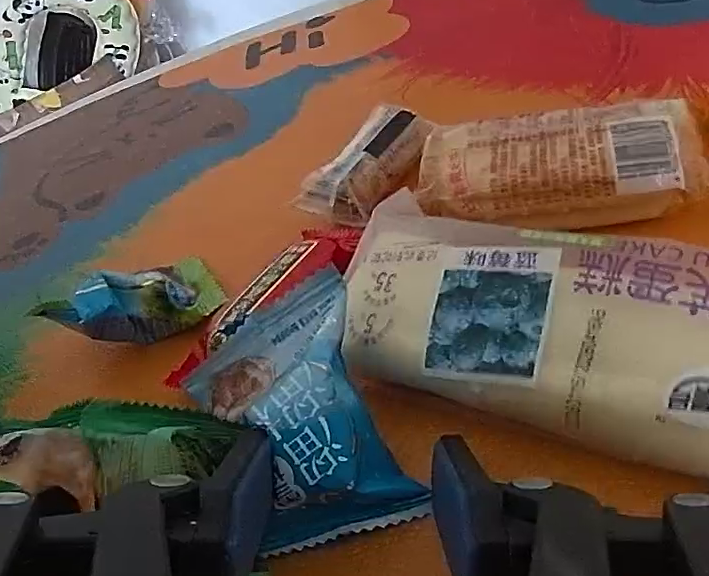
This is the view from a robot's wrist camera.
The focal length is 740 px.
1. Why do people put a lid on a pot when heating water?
It keeps the heat in so the water boils sooner.
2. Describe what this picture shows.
Several wrapped snacks lie on a brightly painted surface, with dark gripper parts along the bottom edge.
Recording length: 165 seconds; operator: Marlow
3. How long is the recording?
165 seconds
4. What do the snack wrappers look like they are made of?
Thin plastic film
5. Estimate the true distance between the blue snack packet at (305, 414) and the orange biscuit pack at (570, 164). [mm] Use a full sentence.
The estimated distance from the orange biscuit pack at (570, 164) to the blue snack packet at (305, 414) is 109 mm.
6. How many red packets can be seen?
There is one red packet.
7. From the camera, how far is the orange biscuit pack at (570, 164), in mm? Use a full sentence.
The range from the camera to the orange biscuit pack at (570, 164) is 202 mm.
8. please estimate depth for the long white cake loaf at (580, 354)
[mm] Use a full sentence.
The long white cake loaf at (580, 354) has a depth from the camera of 149 mm.
